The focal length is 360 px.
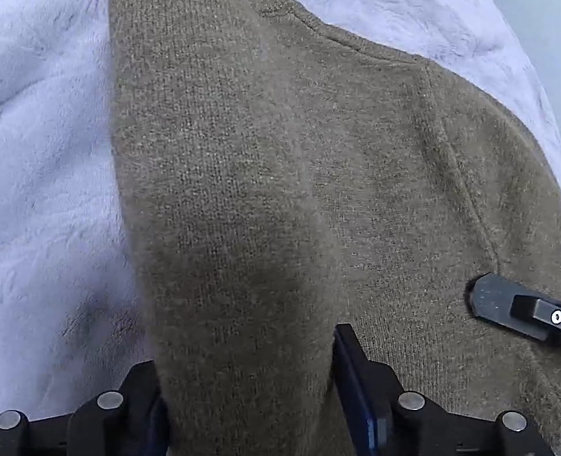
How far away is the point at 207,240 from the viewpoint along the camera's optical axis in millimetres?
80

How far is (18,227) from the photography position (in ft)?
0.368

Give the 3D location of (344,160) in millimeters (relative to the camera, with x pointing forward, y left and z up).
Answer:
(161, -30, 31)

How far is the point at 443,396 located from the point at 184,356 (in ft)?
0.421

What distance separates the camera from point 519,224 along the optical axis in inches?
7.49

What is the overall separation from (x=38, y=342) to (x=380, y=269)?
14.7cm

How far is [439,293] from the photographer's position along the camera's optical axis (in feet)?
0.524

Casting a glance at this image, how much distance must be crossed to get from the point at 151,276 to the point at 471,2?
1.384 ft

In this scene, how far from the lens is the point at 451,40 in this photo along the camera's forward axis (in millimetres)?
242

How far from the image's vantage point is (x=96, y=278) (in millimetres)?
125

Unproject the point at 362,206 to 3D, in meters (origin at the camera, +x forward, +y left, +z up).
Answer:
(0.158, -0.037, 0.010)

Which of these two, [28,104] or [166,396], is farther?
[28,104]

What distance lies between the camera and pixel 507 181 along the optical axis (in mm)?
194

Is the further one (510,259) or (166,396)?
(510,259)

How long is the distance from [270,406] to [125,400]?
35 millimetres

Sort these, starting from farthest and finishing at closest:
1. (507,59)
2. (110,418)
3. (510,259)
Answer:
(507,59)
(510,259)
(110,418)

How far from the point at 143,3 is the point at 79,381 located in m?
0.139

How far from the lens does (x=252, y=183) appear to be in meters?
0.085

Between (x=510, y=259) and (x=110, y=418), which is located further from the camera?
(x=510, y=259)

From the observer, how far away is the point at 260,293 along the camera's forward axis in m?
0.082

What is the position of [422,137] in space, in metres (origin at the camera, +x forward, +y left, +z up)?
(0.180, -0.078, 0.050)

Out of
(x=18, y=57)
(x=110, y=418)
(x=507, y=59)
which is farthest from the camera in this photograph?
(x=507, y=59)

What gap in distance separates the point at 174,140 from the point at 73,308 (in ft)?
0.272
